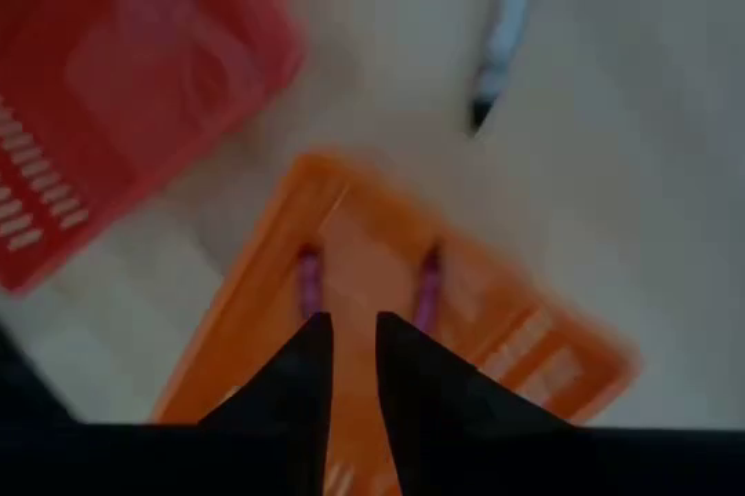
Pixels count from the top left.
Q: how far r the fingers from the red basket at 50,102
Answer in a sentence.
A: From the end effector fingertips to the red basket at 50,102 it is 186 millimeters.
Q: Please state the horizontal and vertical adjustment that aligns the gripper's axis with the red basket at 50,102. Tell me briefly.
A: Shift 132 millimeters left and 47 millimeters up.
